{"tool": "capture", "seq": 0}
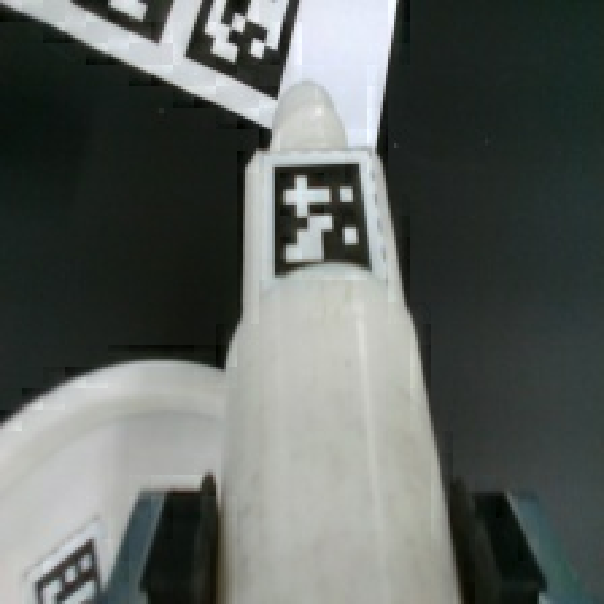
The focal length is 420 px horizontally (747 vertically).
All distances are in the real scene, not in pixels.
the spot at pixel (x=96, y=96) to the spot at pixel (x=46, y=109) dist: 0.021 m
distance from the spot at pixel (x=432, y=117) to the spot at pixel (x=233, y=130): 0.097 m
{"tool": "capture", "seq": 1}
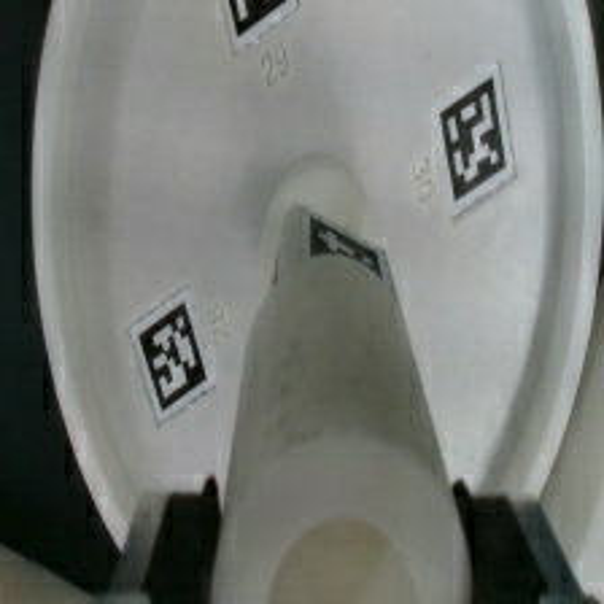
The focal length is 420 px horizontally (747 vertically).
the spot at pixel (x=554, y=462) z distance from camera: 0.162 m
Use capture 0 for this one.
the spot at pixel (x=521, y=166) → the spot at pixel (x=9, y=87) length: 0.240 m
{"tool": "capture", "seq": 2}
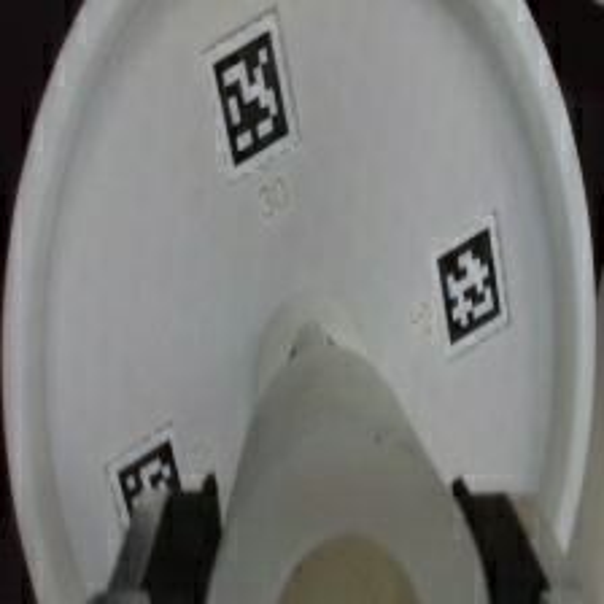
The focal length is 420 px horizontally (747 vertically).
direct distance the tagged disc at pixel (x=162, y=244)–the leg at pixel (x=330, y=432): 0.093 m
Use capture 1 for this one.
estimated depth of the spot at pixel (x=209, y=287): 0.157 m
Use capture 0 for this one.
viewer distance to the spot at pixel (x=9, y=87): 0.194 m
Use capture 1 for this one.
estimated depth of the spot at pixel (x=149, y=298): 0.156 m
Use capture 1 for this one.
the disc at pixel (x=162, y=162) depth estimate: 0.152 m
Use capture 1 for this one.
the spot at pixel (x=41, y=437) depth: 0.170 m
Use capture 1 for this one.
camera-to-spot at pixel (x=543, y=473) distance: 0.156 m
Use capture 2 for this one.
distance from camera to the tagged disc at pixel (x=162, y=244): 0.143 m
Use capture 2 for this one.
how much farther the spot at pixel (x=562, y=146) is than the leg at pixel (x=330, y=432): 0.072 m
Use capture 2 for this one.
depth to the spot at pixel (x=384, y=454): 0.068 m
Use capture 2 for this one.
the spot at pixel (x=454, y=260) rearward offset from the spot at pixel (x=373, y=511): 0.090 m
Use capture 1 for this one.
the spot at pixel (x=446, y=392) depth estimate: 0.169 m
